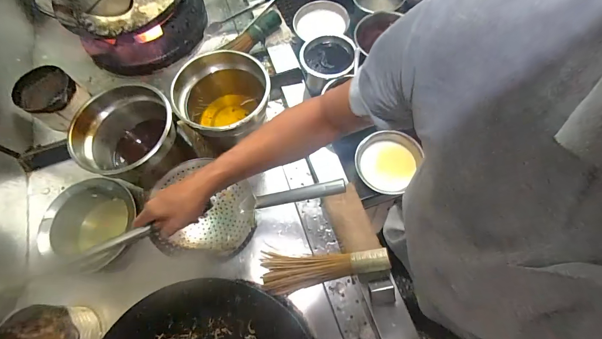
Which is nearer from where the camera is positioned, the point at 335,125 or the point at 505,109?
the point at 505,109

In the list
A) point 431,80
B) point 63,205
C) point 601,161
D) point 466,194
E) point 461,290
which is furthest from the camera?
point 63,205

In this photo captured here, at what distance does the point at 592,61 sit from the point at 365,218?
60.0 centimetres

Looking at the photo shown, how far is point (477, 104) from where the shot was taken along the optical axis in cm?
22.4

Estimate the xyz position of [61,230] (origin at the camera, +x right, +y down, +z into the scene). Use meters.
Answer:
(-0.605, 0.155, 0.748)

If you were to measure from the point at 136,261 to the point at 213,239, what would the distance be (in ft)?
0.797

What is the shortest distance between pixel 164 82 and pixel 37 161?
43.1cm

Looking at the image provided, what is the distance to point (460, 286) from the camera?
34.5 cm

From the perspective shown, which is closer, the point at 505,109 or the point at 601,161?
the point at 601,161

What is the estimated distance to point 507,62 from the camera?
0.652 feet

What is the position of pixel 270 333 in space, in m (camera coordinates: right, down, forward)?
(-0.062, 0.335, 0.602)

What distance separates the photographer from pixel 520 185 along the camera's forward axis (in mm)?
218

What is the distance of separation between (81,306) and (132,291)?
10.9 cm

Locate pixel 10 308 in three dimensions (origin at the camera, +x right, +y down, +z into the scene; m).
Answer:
(-0.618, 0.296, 0.630)

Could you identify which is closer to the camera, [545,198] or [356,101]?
[545,198]

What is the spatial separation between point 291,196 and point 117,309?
528mm

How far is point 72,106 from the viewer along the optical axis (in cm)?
88.4

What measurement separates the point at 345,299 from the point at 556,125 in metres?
0.633

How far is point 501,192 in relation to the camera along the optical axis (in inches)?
9.26

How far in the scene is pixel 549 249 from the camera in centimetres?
21.3

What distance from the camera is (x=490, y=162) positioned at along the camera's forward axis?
0.765ft

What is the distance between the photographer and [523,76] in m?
0.195

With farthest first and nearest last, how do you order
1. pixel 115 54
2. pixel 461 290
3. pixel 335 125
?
pixel 115 54
pixel 335 125
pixel 461 290
